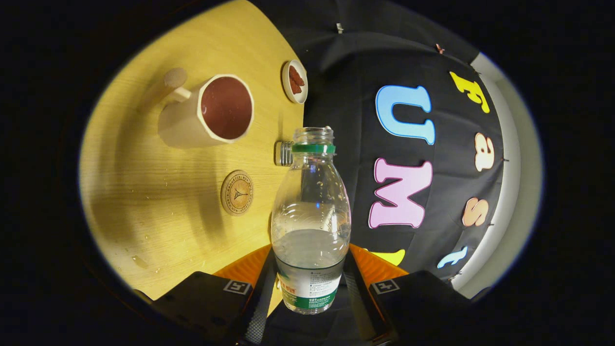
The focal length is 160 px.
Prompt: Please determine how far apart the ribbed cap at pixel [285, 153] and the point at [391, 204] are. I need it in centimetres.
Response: The distance is about 53.7 centimetres.

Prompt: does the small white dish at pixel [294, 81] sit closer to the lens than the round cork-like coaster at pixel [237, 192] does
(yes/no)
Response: no

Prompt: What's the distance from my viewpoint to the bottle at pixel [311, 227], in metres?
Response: It's 0.097 metres away.

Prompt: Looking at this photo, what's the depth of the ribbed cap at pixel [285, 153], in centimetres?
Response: 41.7 centimetres from the camera.

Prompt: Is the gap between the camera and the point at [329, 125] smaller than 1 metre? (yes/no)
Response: yes

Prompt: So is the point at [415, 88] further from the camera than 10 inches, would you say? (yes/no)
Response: yes

